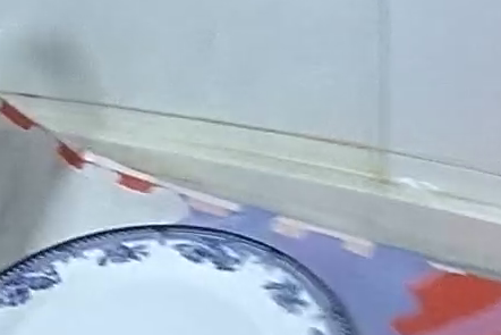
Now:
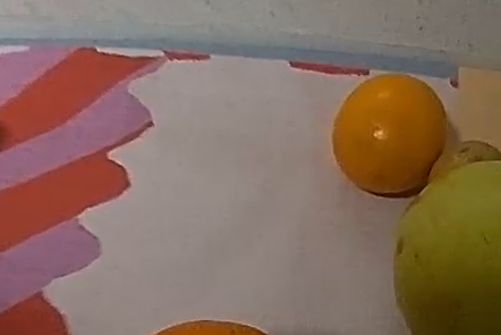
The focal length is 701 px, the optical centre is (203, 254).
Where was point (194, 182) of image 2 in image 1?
out of view
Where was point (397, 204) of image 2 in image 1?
out of view
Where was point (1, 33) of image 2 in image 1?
out of view
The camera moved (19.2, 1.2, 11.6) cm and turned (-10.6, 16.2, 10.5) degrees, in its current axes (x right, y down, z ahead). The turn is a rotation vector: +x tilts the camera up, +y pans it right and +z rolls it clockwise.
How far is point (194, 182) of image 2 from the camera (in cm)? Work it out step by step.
In image 1: out of view, so can't triangulate
Depth by eye ≈ 20.5 cm
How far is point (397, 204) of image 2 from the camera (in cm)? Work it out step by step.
In image 1: out of view, so can't triangulate
Depth by eye ≈ 19.4 cm
